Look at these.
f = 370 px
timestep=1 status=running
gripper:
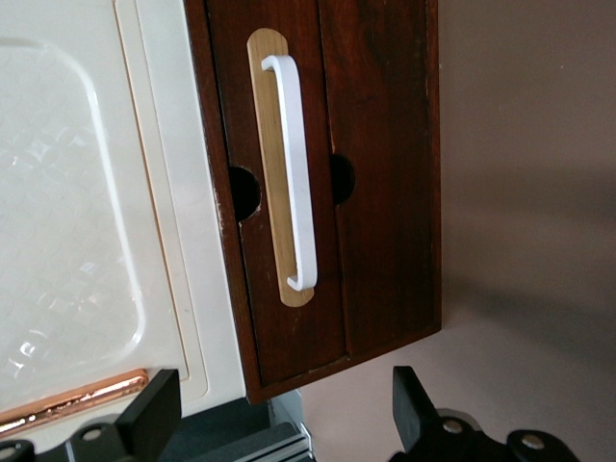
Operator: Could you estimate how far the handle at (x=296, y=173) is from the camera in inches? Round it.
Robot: 10 inches
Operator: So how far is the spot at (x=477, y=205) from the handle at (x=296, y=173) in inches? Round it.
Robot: 6 inches
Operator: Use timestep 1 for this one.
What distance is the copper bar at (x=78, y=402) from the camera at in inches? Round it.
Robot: 10 inches
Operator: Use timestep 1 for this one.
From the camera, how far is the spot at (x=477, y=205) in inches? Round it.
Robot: 12 inches
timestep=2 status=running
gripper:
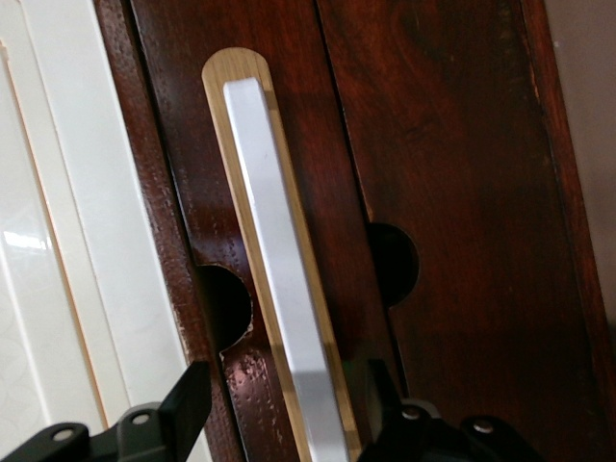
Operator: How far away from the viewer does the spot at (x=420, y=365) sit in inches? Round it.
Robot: 7 inches
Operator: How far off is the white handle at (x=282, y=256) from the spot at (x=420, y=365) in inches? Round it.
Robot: 4 inches
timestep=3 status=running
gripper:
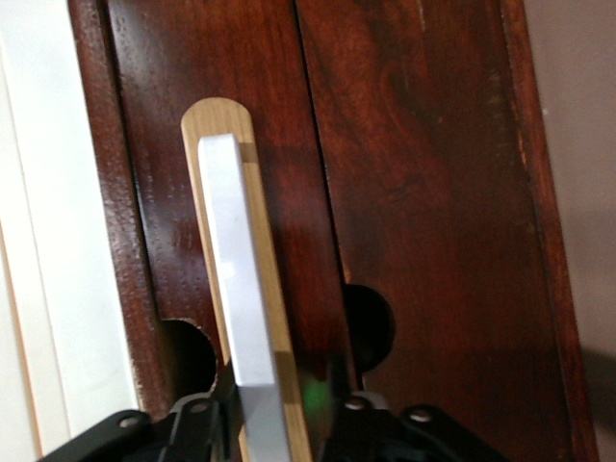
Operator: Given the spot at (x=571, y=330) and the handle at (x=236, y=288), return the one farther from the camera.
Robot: the spot at (x=571, y=330)
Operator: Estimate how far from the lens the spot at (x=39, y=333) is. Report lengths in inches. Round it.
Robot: 6 inches
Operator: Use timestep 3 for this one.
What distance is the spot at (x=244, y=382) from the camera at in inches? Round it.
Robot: 5 inches
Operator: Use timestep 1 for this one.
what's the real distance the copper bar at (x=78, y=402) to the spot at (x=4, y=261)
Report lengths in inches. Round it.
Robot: 4 inches
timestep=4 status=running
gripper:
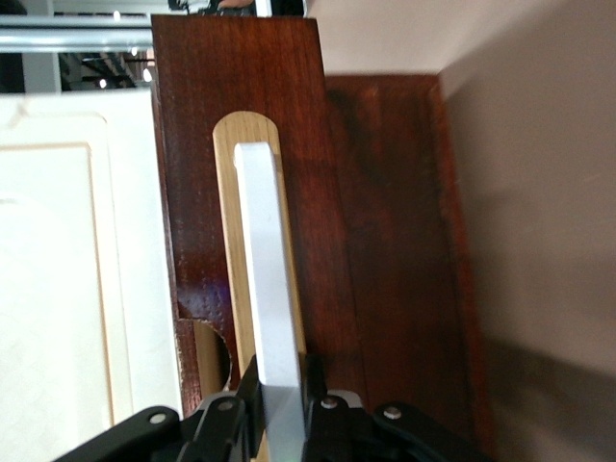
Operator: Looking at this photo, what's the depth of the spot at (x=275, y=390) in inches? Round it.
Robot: 5 inches
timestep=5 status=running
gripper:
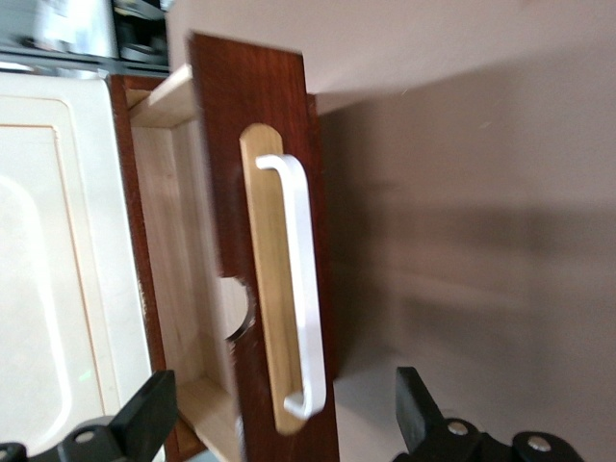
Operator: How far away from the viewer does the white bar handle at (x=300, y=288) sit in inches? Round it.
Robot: 8 inches
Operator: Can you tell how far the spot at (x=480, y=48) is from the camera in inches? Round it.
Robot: 10 inches
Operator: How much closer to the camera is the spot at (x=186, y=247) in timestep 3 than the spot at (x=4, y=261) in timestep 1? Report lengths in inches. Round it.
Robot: 3 inches
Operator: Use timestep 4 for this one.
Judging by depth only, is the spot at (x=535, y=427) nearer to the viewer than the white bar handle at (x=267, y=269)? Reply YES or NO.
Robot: NO
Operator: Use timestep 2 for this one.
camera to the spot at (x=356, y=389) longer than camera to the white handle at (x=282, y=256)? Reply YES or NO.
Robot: YES
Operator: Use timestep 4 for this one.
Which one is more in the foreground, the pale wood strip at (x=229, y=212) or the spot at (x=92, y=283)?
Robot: the pale wood strip at (x=229, y=212)
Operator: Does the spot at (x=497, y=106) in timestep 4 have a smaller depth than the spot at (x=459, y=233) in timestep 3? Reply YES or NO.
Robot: NO
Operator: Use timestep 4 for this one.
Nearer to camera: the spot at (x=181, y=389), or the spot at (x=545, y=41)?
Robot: the spot at (x=545, y=41)
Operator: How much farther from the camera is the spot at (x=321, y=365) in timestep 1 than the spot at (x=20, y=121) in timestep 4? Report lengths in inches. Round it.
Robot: 4 inches
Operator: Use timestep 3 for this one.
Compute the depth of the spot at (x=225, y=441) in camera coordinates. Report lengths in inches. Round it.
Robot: 5 inches
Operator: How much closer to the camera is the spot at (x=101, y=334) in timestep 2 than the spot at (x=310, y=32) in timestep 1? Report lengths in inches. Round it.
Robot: 4 inches
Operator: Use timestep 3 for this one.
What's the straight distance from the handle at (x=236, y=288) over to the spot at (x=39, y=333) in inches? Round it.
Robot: 4 inches
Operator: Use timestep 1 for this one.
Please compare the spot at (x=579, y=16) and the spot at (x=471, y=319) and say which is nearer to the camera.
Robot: the spot at (x=579, y=16)
